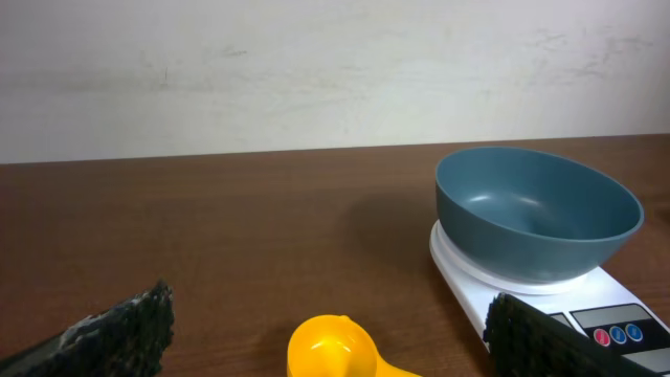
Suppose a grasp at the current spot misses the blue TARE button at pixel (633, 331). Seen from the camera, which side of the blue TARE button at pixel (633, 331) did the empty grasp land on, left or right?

Left

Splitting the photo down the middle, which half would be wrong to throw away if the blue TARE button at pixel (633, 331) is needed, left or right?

Right

